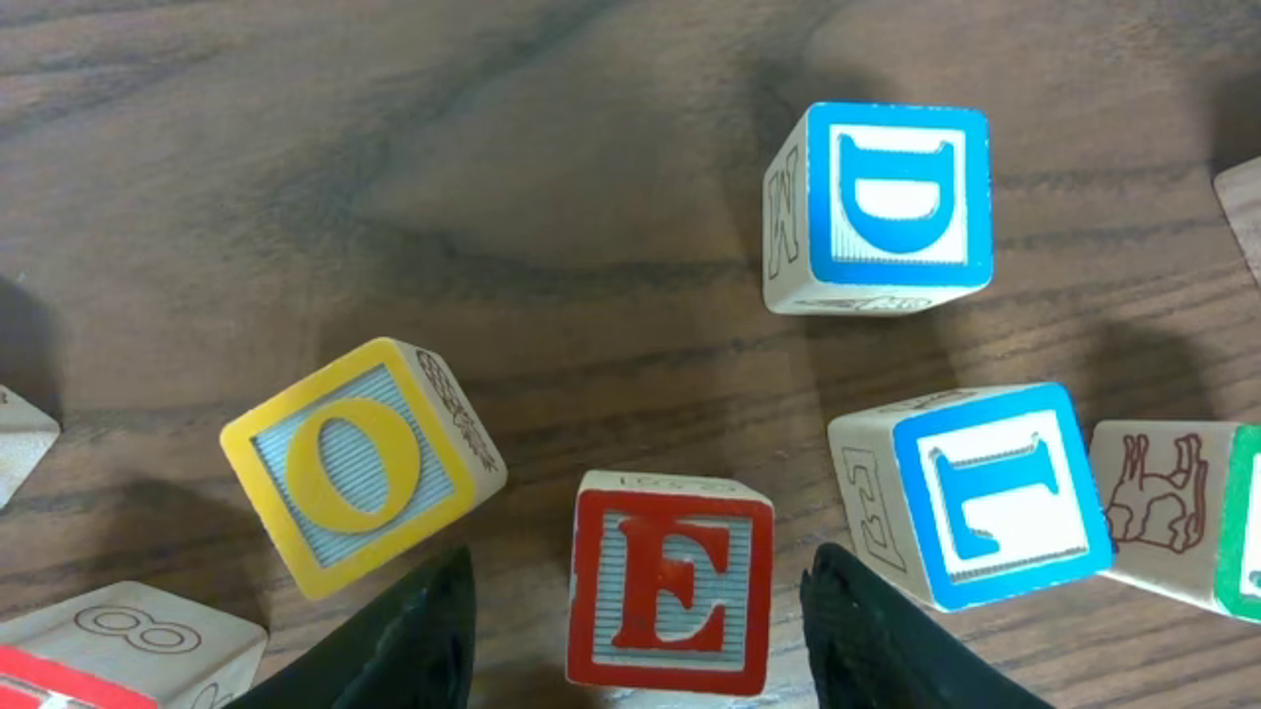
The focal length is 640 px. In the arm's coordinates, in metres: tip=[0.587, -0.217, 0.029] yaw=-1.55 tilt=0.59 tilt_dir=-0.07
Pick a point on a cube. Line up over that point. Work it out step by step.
Cube: pixel (672, 530)
Spot straight below the gripper: (628, 581)
Offset right in the picture ≈ 0.006 m
Offset up in the picture ≈ 0.008 m
Picture right, in the arm's axes = (cos(yaw), sin(yaw)) = (cos(-1.55), sin(-1.55)) = (0.021, -1.000)
Picture up, in the arm's axes = (-sin(yaw), cos(yaw)) = (1.000, 0.021)
Move = offset right × picture right + offset up × picture up = 0.006 × (0.021, -1.000) + 0.008 × (1.000, 0.021) = (0.008, -0.006) m
Target = tip + move = (0.587, -0.217) + (0.008, -0.006) = (0.595, -0.223) m
Distance to move = √(0.008² + (-0.006)²) = 0.010 m
Lined up before the move (within 0.02 m)? 0.010 < 0.02, so yes
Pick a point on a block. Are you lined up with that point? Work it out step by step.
Block: pixel (365, 461)
Spot straight below the gripper: (628, 581)
Offset right in the picture ≈ -0.039 m
Offset up in the picture ≈ 0.018 m
Picture right, in the arm's axes = (cos(yaw), sin(yaw)) = (cos(-1.55), sin(-1.55)) = (0.021, -1.000)
Picture up, in the arm's axes = (-sin(yaw), cos(yaw)) = (1.000, 0.021)
Move = offset right × picture right + offset up × picture up = -0.039 × (0.021, -1.000) + 0.018 × (1.000, 0.021) = (0.017, 0.039) m
Target = tip + move = (0.587, -0.217) + (0.017, 0.039) = (0.604, -0.178) m
Distance to move = √(0.017² + 0.039²) = 0.043 m
Lined up (within 0.02 m)? 0.043 ≥ 0.02, so no
